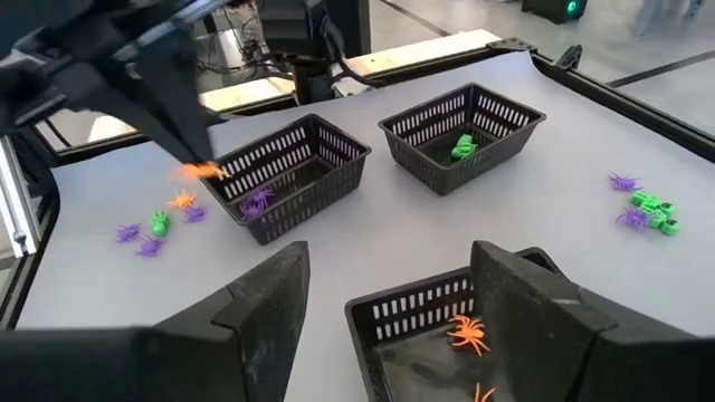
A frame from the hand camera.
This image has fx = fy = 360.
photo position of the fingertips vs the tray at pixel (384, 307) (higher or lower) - Higher
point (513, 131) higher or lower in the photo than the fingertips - Higher
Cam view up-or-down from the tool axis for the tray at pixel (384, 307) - Down
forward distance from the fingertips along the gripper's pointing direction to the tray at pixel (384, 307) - 123 millimeters
